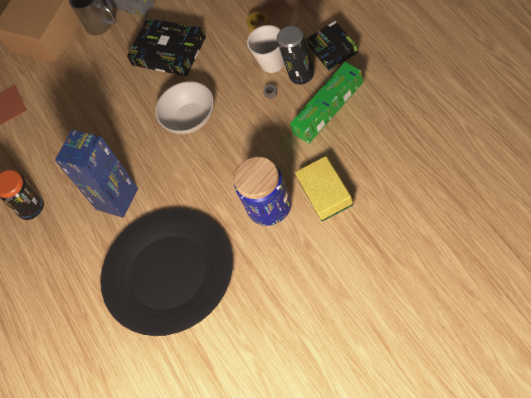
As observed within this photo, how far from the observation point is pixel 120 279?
171.4 centimetres

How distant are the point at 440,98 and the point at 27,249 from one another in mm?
877

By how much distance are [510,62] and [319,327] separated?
65.3cm

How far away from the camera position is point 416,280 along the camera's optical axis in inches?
62.75

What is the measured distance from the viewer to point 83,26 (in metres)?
2.027

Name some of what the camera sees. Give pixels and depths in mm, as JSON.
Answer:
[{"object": "box", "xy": [332, 46], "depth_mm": 1843}]

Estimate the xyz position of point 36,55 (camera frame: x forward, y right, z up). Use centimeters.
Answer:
(203.4, -52.1, 32.5)

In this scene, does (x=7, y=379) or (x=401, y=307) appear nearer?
(x=401, y=307)

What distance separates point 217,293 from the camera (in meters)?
1.651

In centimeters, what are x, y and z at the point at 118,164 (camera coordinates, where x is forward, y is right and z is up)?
(172.0, -28.3, 6.6)

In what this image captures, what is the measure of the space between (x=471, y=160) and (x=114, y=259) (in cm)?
70.8

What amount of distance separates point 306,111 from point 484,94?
0.346 meters

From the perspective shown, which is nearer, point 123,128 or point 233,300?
point 233,300

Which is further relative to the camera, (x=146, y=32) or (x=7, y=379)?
(x=146, y=32)

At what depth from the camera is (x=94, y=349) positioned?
1668mm

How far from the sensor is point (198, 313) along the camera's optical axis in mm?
1641

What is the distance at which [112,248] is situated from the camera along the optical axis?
174.5cm

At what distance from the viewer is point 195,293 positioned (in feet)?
5.484
